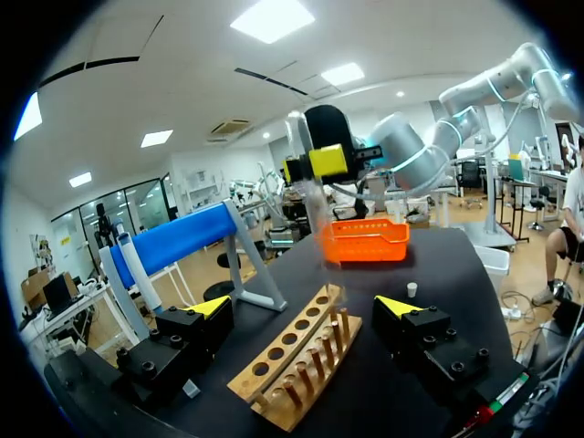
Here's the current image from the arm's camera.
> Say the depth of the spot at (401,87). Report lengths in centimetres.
It's about 272.1 centimetres away.
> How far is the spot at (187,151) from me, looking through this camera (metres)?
About 4.083 metres.
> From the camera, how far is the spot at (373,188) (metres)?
It's about 3.701 metres away.
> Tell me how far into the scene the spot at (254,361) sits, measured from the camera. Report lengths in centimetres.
The depth is 19.6 centimetres.
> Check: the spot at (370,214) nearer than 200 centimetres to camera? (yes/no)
no
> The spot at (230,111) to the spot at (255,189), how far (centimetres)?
My estimate is 167.7 centimetres.
